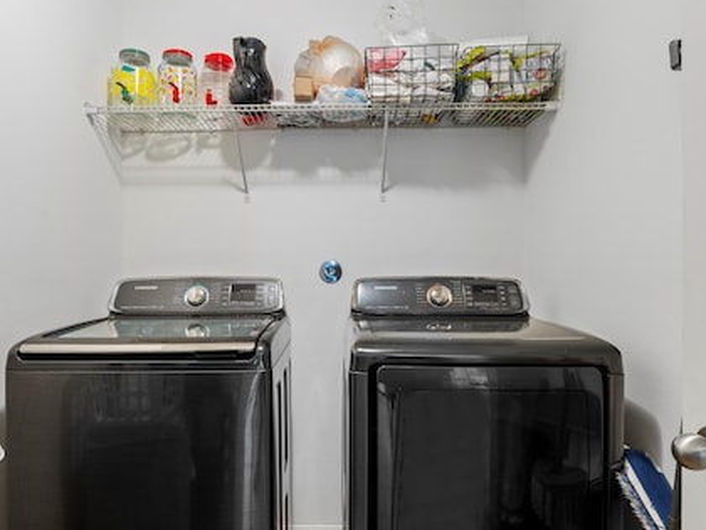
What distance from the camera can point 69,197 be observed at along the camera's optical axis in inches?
66.7

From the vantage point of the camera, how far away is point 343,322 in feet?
7.08

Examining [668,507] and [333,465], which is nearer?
[668,507]

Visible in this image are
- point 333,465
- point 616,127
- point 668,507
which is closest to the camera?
point 668,507

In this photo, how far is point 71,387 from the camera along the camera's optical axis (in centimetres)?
122

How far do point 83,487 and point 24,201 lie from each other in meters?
0.82

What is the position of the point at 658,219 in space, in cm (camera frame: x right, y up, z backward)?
(75, 11, -132)

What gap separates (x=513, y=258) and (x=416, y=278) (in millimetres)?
542

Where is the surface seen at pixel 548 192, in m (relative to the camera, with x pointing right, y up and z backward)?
(0.73, 0.27, -1.96)

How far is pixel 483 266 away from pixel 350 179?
671mm

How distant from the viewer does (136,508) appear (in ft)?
4.03

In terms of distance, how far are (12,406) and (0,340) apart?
22 cm

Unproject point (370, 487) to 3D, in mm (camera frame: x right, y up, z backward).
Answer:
(42, -551, -1265)

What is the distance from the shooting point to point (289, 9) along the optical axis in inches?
85.0

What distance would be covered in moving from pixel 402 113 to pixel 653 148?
0.88m

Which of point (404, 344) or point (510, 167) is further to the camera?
point (510, 167)

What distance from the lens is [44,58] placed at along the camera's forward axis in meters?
1.53

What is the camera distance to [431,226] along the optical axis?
218 cm

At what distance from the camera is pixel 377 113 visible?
6.34 feet

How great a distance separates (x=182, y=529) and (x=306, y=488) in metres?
0.96

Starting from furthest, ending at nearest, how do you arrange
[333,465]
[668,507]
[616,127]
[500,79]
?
[333,465], [500,79], [616,127], [668,507]

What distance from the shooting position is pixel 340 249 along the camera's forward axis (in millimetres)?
2156

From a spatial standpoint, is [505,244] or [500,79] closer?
[500,79]
